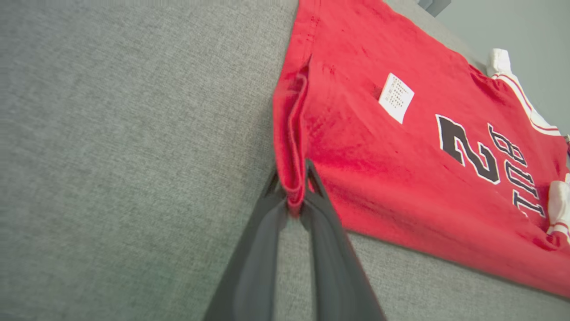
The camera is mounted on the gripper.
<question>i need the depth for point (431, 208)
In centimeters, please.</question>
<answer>roughly 14 cm</answer>
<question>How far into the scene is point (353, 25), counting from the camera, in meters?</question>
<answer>roughly 0.19 m</answer>
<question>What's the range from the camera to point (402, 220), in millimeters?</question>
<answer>roughly 132 mm</answer>
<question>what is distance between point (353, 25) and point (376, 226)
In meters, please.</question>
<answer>roughly 0.17 m</answer>
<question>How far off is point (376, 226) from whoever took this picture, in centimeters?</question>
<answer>roughly 13 cm</answer>
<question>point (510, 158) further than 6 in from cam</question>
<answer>yes</answer>
